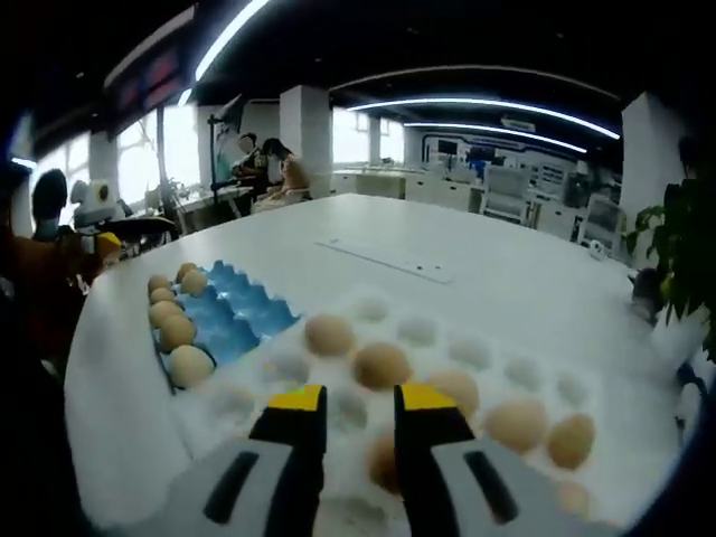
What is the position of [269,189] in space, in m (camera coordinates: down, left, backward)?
(-0.912, 0.970, -2.215)

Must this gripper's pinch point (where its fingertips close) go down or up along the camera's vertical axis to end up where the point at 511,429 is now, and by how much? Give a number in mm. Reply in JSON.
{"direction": "down", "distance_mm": 34}

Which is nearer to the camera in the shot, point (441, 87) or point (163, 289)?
point (163, 289)

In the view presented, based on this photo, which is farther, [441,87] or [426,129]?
[426,129]

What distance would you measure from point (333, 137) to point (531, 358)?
5744 mm

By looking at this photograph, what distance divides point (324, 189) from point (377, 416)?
3871 millimetres

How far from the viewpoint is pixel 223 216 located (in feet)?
6.193

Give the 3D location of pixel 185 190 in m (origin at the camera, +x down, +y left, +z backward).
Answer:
(-1.164, 2.392, -2.369)

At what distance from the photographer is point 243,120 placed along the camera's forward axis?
347.8 cm

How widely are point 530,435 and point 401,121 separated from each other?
765.0 centimetres

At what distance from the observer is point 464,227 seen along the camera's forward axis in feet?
2.025

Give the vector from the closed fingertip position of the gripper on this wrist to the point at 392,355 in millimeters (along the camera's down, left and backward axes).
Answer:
(-2, -10, -25)

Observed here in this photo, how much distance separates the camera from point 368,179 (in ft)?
10.181

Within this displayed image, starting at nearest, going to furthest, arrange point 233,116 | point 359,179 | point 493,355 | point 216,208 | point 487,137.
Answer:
point 493,355 < point 233,116 < point 216,208 < point 359,179 < point 487,137

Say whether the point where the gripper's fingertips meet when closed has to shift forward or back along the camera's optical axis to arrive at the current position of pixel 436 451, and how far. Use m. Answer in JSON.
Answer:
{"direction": "back", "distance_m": 0.076}

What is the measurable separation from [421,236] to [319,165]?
14.013 feet

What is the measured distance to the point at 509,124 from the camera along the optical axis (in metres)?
4.120

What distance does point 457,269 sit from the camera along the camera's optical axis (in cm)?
37.5

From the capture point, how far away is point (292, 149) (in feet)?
12.375

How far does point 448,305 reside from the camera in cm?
28.1

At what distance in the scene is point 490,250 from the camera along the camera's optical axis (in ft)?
1.514

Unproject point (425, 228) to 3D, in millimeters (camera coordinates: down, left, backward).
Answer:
(-123, -166, -584)

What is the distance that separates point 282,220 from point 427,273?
0.490 metres

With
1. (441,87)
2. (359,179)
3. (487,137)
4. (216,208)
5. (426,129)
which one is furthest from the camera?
(426,129)

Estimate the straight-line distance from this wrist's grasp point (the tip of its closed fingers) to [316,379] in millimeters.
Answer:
51

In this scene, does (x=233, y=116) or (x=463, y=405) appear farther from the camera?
(x=233, y=116)

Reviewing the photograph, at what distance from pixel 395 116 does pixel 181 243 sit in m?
7.156
